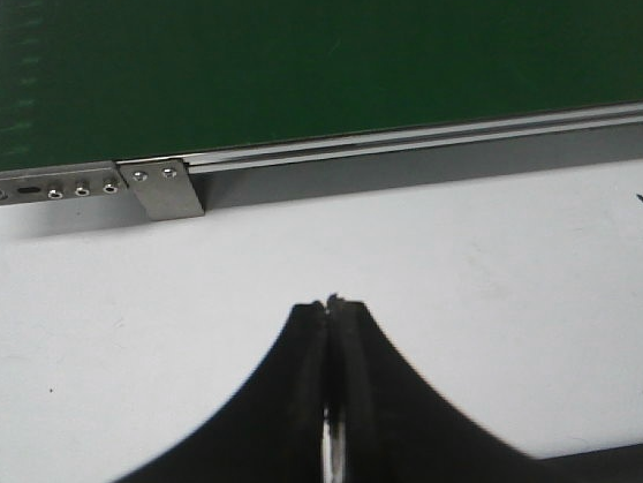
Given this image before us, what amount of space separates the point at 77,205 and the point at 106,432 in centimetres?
14.4

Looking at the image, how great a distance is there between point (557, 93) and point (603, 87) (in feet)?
0.091

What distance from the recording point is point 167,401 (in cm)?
32.6

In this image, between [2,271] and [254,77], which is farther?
[2,271]

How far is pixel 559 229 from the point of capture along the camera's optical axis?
0.369m

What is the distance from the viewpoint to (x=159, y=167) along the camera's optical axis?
0.309m

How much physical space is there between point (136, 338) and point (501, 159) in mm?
264

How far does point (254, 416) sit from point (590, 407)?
0.309 m

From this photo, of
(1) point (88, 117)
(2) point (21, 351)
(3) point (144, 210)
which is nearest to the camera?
(1) point (88, 117)

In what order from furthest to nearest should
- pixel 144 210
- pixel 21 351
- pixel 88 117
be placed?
pixel 144 210
pixel 21 351
pixel 88 117

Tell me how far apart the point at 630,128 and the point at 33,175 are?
384 mm

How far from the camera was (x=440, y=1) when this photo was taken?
35.1 cm

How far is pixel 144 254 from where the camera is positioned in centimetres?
36.0

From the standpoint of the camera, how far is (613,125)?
1.099ft

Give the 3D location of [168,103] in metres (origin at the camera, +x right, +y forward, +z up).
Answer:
(-0.087, 0.320, 0.078)

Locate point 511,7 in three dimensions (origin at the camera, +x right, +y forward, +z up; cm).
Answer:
(11.8, 34.9, 14.6)

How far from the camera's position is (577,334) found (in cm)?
34.2

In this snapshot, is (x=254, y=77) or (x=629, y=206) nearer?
(x=254, y=77)

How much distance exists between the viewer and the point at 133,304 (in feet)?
1.140

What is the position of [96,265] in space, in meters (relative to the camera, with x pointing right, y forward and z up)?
(-0.140, 0.357, -0.015)

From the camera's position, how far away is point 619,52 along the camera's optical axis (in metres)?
0.335

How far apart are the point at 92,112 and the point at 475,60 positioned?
222 millimetres

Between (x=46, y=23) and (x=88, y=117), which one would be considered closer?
(x=88, y=117)
